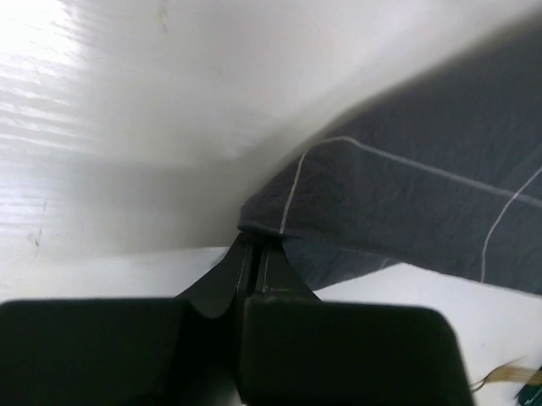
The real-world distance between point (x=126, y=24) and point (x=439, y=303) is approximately 247 mm.
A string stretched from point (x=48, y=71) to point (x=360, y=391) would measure 113 mm.
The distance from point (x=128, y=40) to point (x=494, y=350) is 383 mm.
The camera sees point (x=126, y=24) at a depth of 97 mm.
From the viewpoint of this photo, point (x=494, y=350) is 314 mm away.
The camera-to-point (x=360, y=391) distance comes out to 29 mm.
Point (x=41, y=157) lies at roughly 106 mm from the camera.
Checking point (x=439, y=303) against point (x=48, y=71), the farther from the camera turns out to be point (x=439, y=303).
